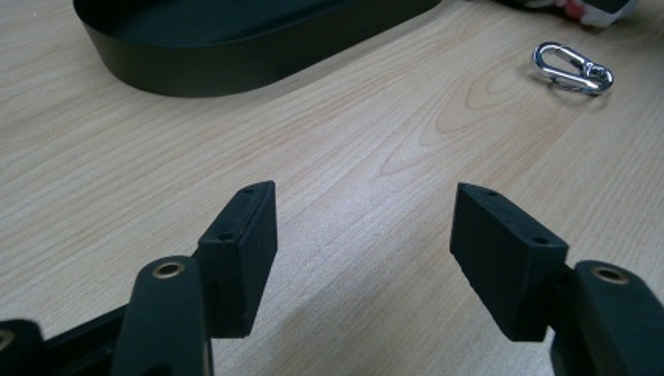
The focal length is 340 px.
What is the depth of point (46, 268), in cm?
12.8
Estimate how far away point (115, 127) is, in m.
0.177
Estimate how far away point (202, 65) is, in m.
0.180
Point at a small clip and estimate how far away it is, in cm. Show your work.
Location: (591, 82)
Edges: (534, 52), (607, 88)
Span in the image = √((607 − 534)² + (88 − 52)²) = 81 px
True span ≈ 4.6 cm
Distance = focal length × true span ÷ span in the image = 340 × 4.6 ÷ 81 = 19.3 cm
